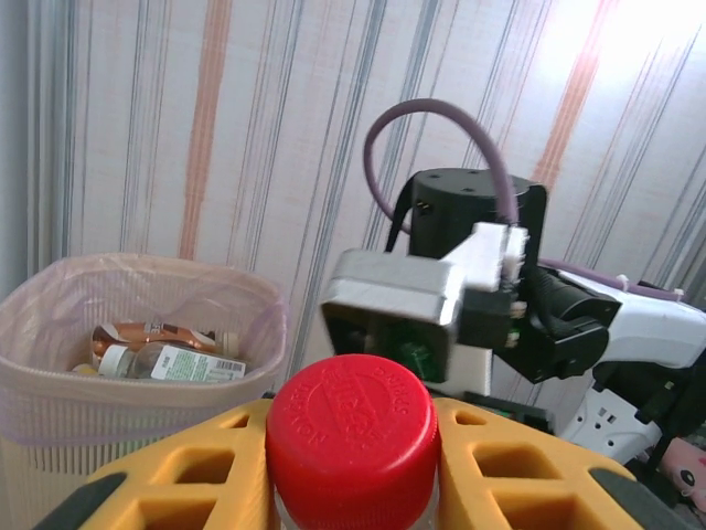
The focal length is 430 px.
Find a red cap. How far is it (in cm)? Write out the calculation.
Pixel: (351, 422)
Opposite edges: (266, 442), (438, 442)
Apparent size = 438 − 266 = 172 px
Real size ≈ 2.9 cm
Distance = focal length × real size / apparent size = 430 × 2.9 / 172 = 7.2 cm
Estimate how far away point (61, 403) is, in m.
0.311
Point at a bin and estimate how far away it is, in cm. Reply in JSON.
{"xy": [67, 424], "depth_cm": 32.1}
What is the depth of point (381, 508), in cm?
6.8
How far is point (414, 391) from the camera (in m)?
0.077
